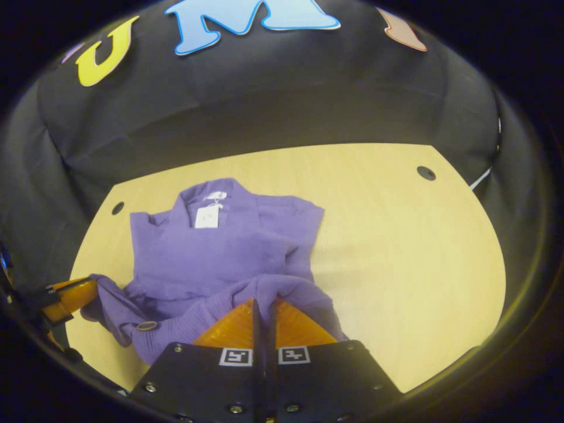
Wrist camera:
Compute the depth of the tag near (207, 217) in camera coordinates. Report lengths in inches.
~13.4 inches.
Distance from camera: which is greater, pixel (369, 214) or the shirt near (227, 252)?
Pixel (369, 214).
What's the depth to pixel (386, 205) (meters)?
~0.322 meters.
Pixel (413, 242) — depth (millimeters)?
~262 millimeters.
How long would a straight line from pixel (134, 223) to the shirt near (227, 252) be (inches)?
~8.5 inches.
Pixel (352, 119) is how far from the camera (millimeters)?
~402 millimeters.
